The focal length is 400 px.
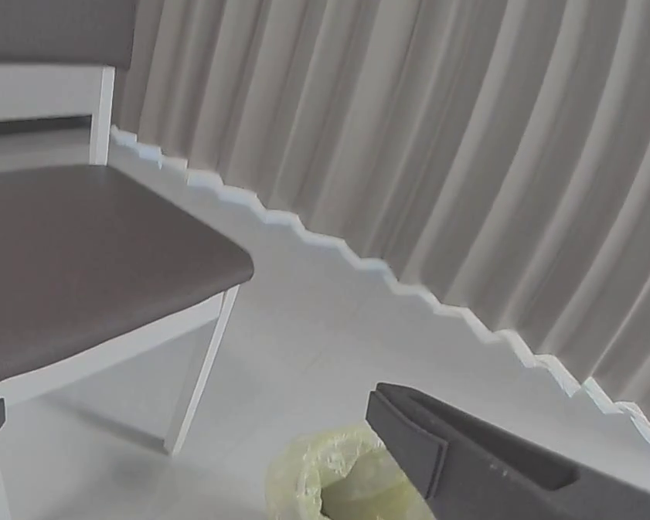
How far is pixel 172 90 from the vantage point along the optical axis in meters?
1.837

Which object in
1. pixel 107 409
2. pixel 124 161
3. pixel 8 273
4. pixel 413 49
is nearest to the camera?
pixel 8 273

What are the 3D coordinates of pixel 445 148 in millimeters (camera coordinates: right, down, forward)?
(448, -382, 1456)

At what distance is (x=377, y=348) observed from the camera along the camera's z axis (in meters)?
1.285

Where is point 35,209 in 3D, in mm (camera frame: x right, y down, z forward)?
(-394, -62, 449)

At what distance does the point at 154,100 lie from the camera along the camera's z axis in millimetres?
1875

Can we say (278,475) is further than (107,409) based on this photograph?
No

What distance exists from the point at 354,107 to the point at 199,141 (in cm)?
78.5

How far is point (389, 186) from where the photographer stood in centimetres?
156.6

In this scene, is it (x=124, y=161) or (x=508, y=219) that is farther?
(x=124, y=161)

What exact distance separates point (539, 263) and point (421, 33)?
900 millimetres

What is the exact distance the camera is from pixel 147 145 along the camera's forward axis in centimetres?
199.0

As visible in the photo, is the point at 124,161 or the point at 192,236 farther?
the point at 124,161

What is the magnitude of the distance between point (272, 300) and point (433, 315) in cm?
65.4

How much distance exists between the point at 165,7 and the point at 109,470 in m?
2.044

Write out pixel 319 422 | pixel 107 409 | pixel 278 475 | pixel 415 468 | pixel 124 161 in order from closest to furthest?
pixel 415 468 → pixel 278 475 → pixel 107 409 → pixel 319 422 → pixel 124 161

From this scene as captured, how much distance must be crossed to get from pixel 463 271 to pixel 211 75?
4.433 feet

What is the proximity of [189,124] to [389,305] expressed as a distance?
1.269m

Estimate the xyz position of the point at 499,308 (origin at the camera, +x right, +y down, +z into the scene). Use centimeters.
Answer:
(65.2, 18.6, 153.4)

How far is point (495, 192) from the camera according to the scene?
4.628 ft

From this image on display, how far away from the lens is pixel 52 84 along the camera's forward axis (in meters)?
1.610

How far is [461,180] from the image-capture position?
147.2cm

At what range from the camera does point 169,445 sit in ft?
2.294
